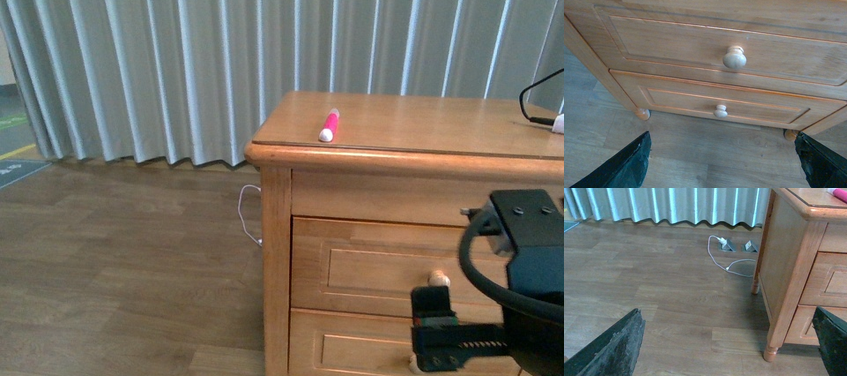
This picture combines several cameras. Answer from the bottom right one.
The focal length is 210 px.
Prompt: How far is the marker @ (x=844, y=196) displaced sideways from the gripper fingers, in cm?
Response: From here, 26.8 cm to the right.

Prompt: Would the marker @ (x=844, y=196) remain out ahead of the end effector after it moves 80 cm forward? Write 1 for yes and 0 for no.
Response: 0

